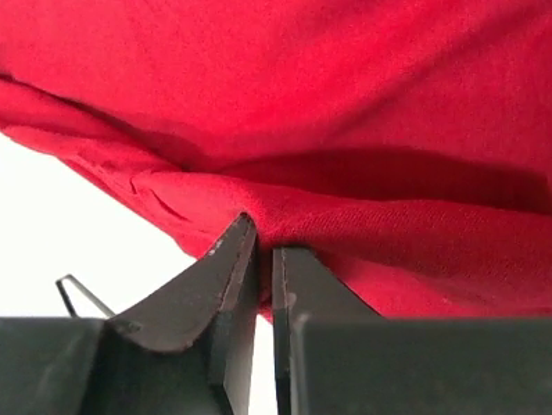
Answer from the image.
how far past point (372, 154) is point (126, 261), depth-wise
I'd say 41.0 centimetres.

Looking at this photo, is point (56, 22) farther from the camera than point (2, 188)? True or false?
false

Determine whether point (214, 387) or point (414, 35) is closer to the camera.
The closer one is point (214, 387).

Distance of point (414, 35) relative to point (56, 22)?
My estimate is 27.2 centimetres.

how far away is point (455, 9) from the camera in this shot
Looks like 13.6 centimetres.

